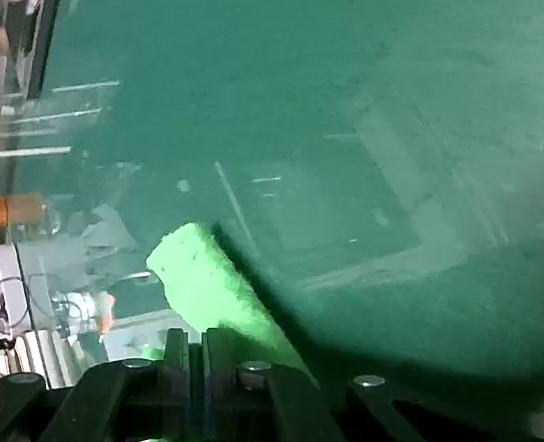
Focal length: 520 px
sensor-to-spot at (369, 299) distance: 5 inches
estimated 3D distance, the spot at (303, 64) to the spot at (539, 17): 3 inches
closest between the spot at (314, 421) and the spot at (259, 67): The spot at (314, 421)
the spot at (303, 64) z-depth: 6 inches
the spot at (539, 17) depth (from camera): 3 inches
